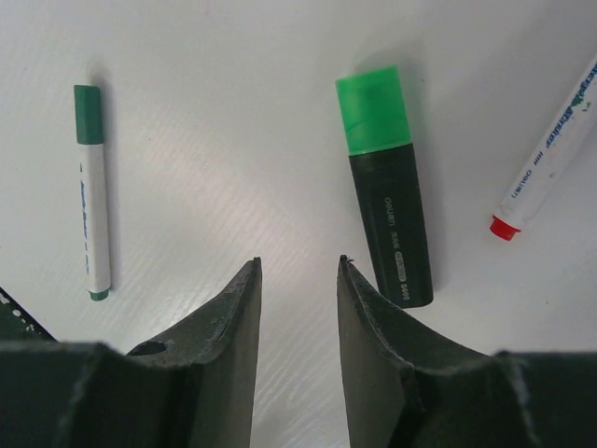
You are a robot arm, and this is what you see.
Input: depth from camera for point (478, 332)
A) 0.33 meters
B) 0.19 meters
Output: B)
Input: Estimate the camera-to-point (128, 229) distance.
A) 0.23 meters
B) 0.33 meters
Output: A)
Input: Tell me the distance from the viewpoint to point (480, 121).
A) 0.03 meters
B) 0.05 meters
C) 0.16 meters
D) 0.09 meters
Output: C)
